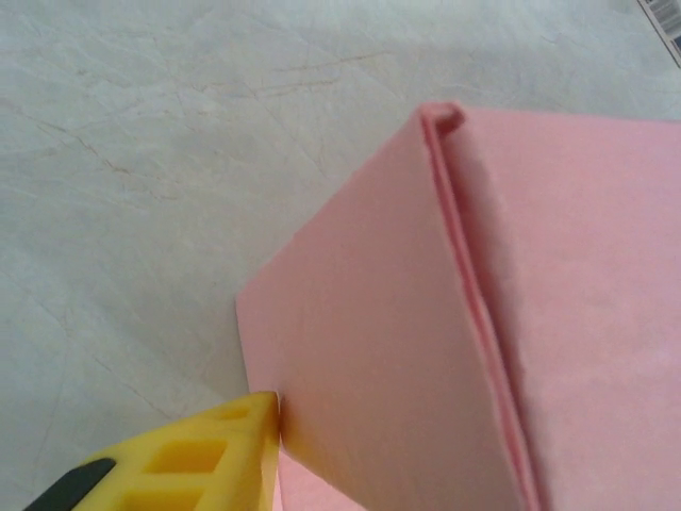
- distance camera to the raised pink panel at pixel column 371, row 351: 6.3 centimeters
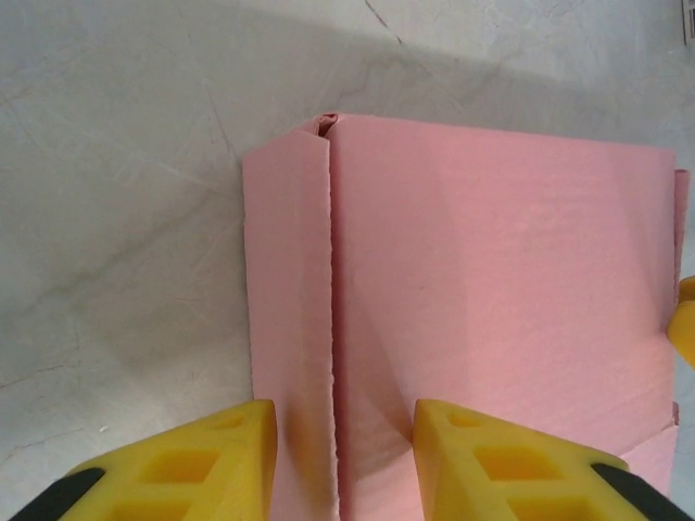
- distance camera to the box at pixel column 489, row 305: 10.3 centimeters
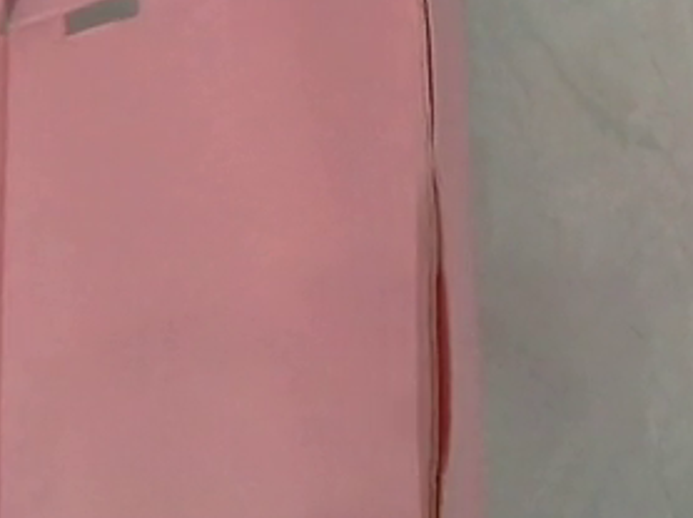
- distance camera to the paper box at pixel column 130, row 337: 18.6 centimeters
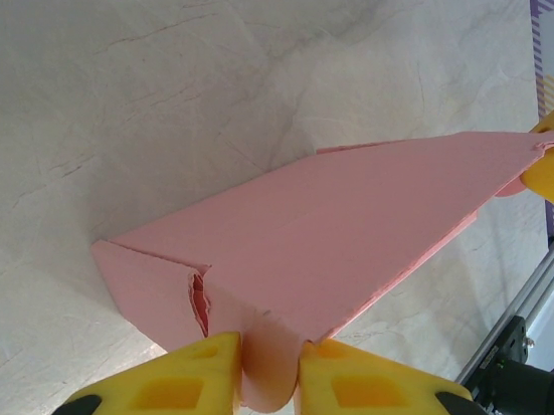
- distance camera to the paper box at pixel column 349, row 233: 11.8 centimeters
